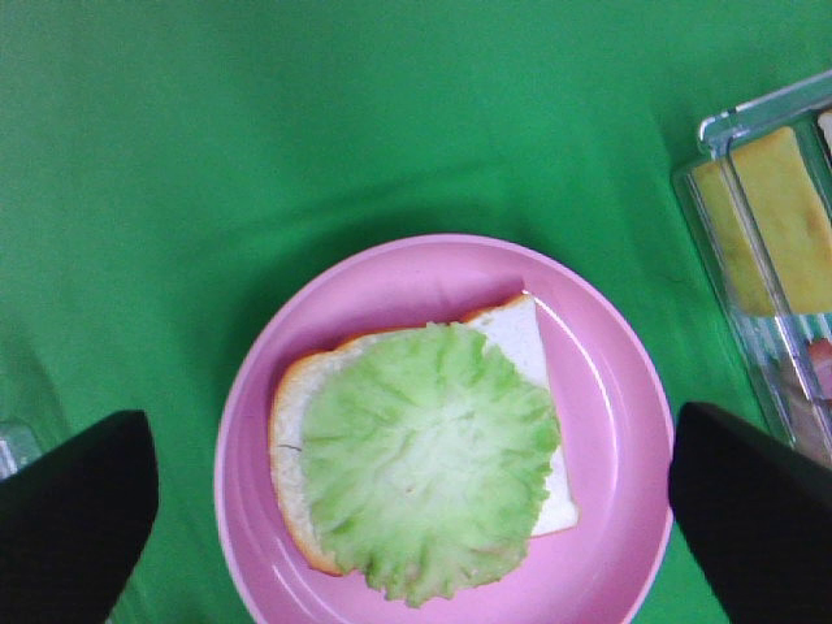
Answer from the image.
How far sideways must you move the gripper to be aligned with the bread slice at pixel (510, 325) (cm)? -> 4.8 centimeters to the right.
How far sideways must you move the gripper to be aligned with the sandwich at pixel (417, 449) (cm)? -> 0.4 centimeters to the right.
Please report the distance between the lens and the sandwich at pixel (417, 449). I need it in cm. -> About 28.4 centimeters.
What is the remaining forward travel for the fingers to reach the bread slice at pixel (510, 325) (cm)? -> About 17.2 centimeters.
